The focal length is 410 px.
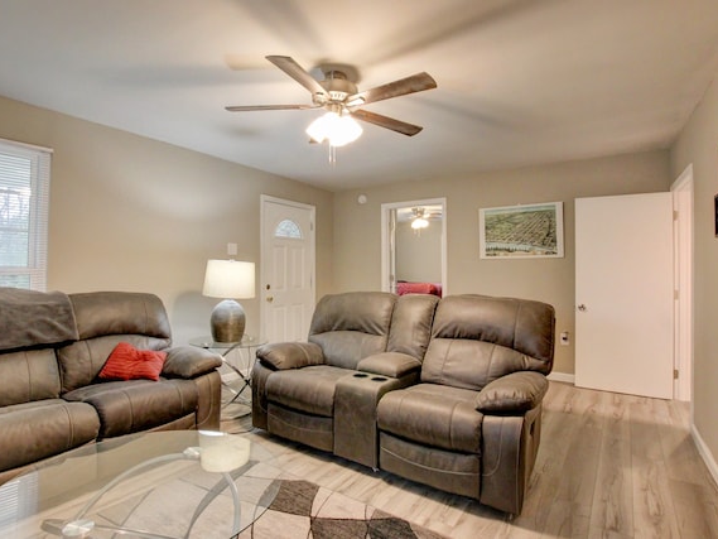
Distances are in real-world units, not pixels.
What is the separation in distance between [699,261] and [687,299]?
3.67ft

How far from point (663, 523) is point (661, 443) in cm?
109

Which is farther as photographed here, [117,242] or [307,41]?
[117,242]

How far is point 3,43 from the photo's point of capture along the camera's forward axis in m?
2.10

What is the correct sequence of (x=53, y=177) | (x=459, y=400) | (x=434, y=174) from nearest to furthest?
(x=459, y=400) < (x=53, y=177) < (x=434, y=174)

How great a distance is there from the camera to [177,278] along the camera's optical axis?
3.79 m

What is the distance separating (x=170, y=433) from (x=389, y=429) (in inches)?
46.9

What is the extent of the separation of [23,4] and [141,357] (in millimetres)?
2057

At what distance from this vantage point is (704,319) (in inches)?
106

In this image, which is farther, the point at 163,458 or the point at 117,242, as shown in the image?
the point at 117,242

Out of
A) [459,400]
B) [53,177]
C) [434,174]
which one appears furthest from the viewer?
[434,174]

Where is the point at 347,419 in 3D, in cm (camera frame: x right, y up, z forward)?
(-7, -92, 249)

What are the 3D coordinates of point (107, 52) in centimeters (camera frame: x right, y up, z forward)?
(-136, 118, 218)

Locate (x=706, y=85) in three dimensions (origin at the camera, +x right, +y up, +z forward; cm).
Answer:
(218, 116, 260)

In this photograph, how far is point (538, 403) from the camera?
2.23 m

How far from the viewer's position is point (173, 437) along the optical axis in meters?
2.11

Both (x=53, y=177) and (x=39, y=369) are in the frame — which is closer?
(x=39, y=369)

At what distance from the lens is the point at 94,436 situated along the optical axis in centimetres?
214

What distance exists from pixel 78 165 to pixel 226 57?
1.72 m

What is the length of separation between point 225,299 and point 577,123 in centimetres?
340

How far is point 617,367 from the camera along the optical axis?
13.1 feet

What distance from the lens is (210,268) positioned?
3.50m

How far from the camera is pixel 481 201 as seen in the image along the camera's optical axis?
16.0 ft
